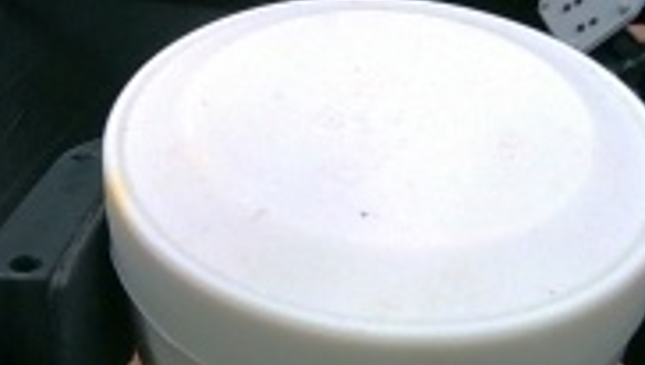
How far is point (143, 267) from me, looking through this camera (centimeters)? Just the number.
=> 6.8
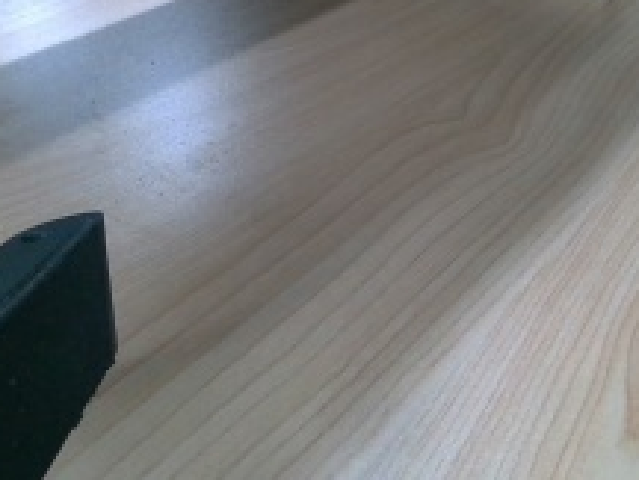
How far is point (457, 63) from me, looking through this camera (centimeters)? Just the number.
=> 29.6
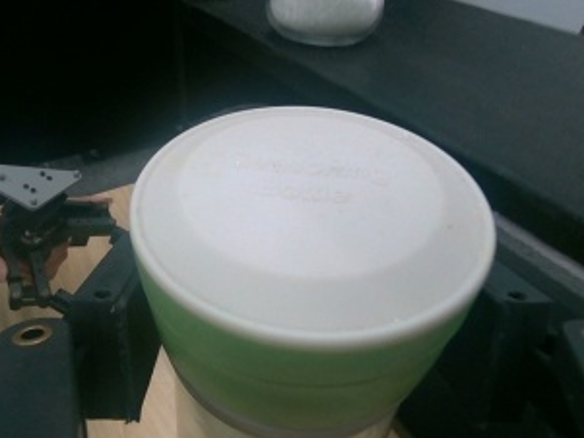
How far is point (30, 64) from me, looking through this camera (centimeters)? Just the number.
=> 127.9
